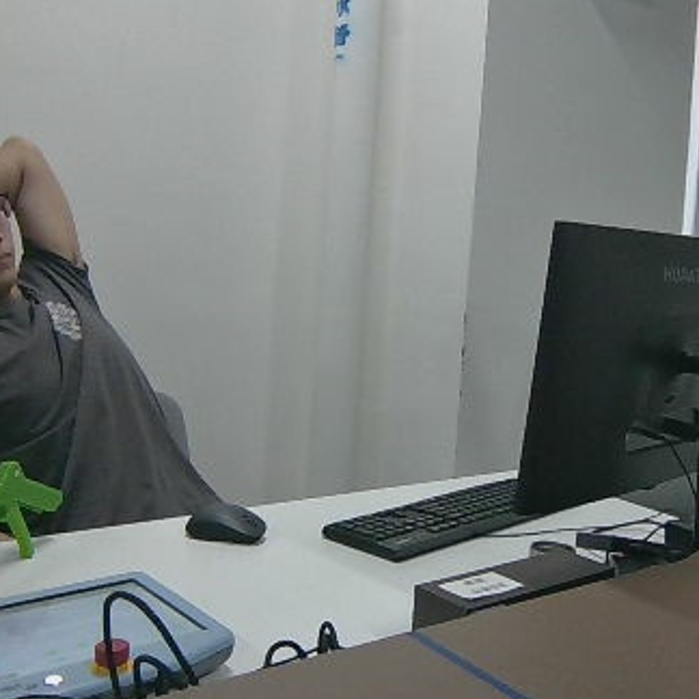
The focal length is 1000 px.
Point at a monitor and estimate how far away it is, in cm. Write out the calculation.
Position in the image: (624, 421)
Endpoints: (624, 492), (659, 233)
Apparent size = √((659 - 624)² + (492 - 233)²) = 261 px
Real size ≈ 31.5 cm
Depth = focal length × real size / apparent size = 1000 × 31.5 / 261 = 120.7 cm
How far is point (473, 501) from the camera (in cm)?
154.5
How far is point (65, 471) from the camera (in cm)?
153.3
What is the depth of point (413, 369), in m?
2.597
